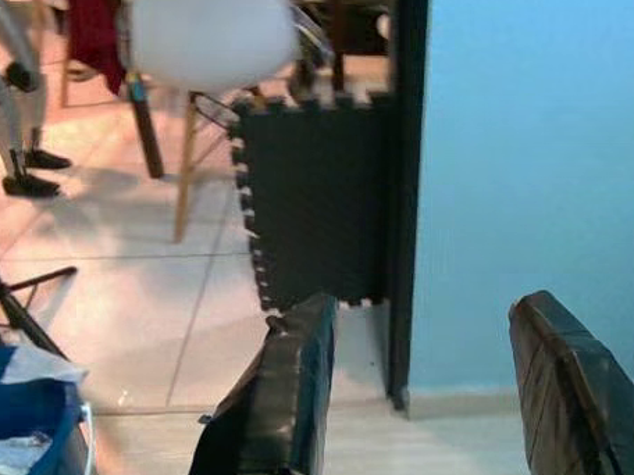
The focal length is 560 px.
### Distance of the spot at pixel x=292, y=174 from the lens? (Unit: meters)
0.97 meters

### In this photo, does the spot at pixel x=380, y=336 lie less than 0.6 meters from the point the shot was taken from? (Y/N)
N

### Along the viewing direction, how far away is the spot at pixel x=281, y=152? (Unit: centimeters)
94 centimeters

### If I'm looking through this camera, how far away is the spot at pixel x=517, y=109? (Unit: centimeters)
68 centimeters

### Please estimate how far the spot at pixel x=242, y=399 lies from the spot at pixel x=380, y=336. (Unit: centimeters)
115 centimeters

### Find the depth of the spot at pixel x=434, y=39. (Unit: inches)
26 inches

